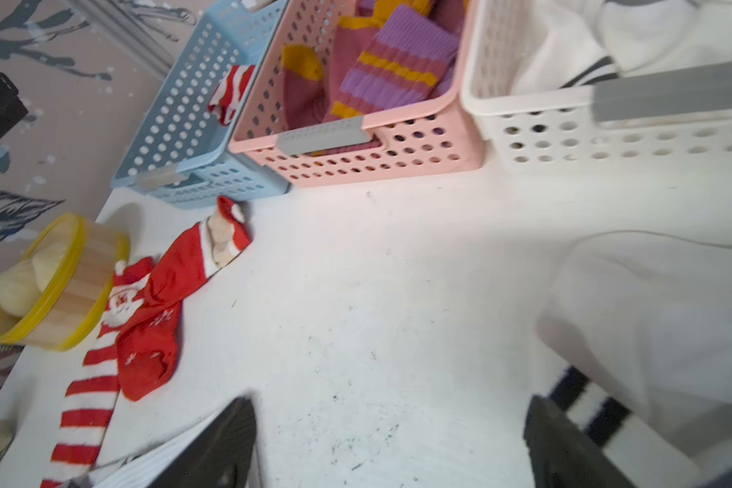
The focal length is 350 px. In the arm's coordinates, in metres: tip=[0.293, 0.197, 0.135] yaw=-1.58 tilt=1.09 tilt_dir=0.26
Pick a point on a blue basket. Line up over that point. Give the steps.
Blue basket: at (178, 165)
Going straight down, the gripper lands at: (492, 434)
Error right in the picture ≈ -0.238 m
Error up in the picture ≈ 0.201 m
Picture right, in the arm's axes = (cos(yaw), sin(yaw)) = (cos(-1.58), sin(-1.58)) = (-0.009, -1.000)
Picture up, in the arm's axes = (-sin(yaw), cos(yaw)) = (1.000, -0.009)
Move = error right × picture right + error up × picture up = -0.238 × (-0.009, -1.000) + 0.201 × (1.000, -0.009) = (0.203, 0.236) m
New position = tip + move = (0.293, 0.197) + (0.203, 0.236) = (0.496, 0.433) m
Length of the move = √(0.203² + 0.236²) = 0.311 m
Already lined up (within 0.02 m)? 0.311 ≥ 0.02, so no
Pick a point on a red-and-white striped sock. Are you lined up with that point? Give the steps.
Red-and-white striped sock: at (90, 395)
Going straight down, the gripper lands at: (492, 434)
Error right in the picture ≈ -0.418 m
Error up in the picture ≈ 0.036 m
Picture right, in the arm's axes = (cos(yaw), sin(yaw)) = (cos(-1.58), sin(-1.58)) = (-0.009, -1.000)
Picture up, in the arm's axes = (-sin(yaw), cos(yaw)) = (1.000, -0.009)
Move = error right × picture right + error up × picture up = -0.418 × (-0.009, -1.000) + 0.036 × (1.000, -0.009) = (0.040, 0.418) m
New position = tip + move = (0.293, 0.197) + (0.040, 0.418) = (0.333, 0.615) m
Length of the move = √(0.040² + 0.418²) = 0.420 m
Lined up (within 0.02 m)? 0.420 ≥ 0.02, so no
